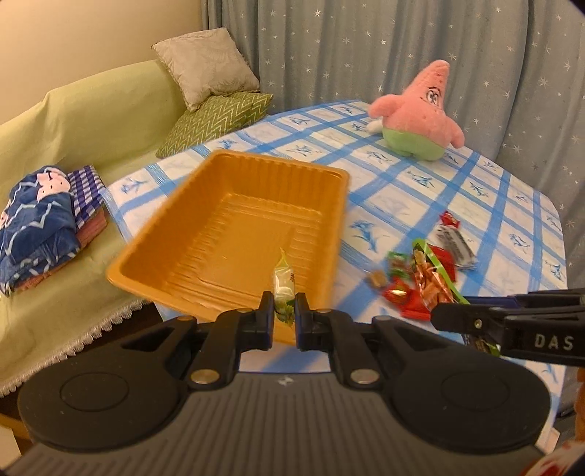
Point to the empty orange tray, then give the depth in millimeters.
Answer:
(234, 226), 379 millimeters

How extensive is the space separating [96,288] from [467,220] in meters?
1.064

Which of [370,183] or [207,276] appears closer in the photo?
[207,276]

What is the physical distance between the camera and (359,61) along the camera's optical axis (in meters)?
0.843

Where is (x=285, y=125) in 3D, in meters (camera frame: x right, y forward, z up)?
(0.001, 0.650, 0.267)

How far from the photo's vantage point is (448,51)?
2.093 feet

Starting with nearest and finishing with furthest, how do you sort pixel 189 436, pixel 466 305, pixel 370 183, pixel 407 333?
pixel 189 436 < pixel 407 333 < pixel 466 305 < pixel 370 183

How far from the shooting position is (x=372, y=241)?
373mm

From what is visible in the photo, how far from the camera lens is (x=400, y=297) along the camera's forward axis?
0.937ft

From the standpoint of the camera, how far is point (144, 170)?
48.1 centimetres

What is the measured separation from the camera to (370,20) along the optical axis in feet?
2.326

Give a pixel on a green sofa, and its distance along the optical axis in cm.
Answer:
[73,121], 81.6 cm

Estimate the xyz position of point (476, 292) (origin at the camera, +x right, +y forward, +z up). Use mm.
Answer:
(268, 305, -85)

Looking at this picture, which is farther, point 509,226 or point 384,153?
point 384,153

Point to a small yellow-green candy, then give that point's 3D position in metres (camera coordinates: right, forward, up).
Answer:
(284,283), at (0.000, 0.148, -0.028)

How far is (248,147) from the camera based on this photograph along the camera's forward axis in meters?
0.558

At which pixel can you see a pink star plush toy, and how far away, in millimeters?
(417, 117), 486 millimeters

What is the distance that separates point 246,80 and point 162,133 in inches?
19.43

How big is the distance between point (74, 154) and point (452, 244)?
4.388ft

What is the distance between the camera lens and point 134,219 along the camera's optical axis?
0.380m

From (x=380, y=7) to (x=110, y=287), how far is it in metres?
1.357
